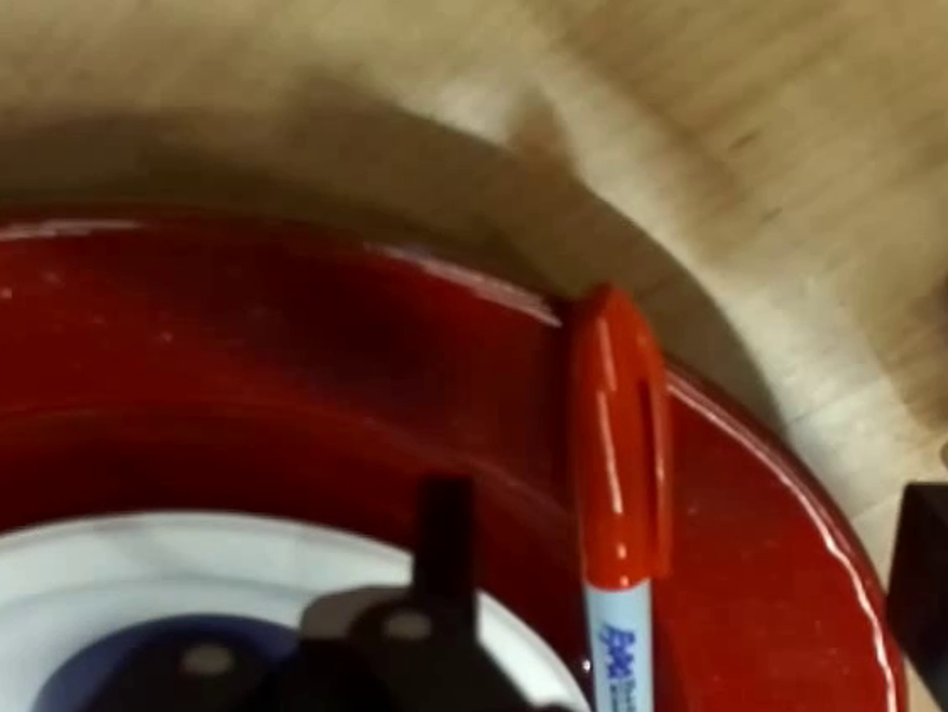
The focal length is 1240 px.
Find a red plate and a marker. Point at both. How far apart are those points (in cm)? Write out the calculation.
Red plate: at (102, 317), depth ≈ 15.9 cm
Marker: at (621, 538), depth ≈ 17.8 cm
Gap in the image plane ≈ 7.5 cm
Depth gap = 17.8 - 15.9 = 1.9 cm
Total distance = √(gap in the image plane² + depth gap²) = √(7.5² + 1.9²) = 7.7 cm
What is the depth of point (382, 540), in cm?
19.2
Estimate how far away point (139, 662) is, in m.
0.115
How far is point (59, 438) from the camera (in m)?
0.176
